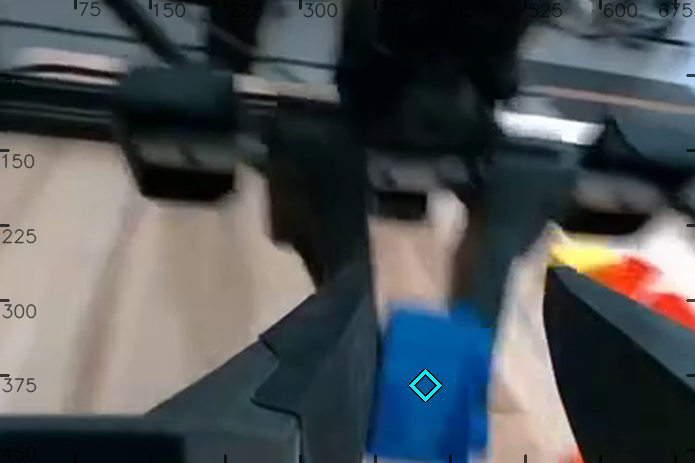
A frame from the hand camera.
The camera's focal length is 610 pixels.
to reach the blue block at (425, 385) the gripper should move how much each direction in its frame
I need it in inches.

left by 0.3, down by 1.0 and forward by 0.2

